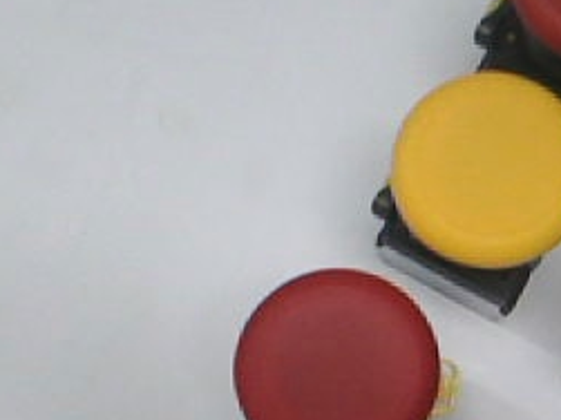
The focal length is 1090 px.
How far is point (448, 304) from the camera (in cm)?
27.9
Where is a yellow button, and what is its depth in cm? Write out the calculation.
Location: (490, 175)
Endpoints: (460, 262), (522, 78)
Span in the image = √((522 - 460)² + (262 - 78)²) = 194 px
Real span ≈ 3.7 cm
Distance from the camera = focal length × real span / span in the image = 1090 × 3.7 / 194 = 20.8 cm
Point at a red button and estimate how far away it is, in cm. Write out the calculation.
Location: (336, 358)
Endpoints: (235, 370), (439, 370)
Span in the image = 439 - 235 = 204 px
Real span ≈ 3.8 cm
Distance from the camera = focal length × real span / span in the image = 1090 × 3.8 / 204 = 20.3 cm
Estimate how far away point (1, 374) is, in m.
0.274
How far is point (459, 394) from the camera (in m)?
0.277
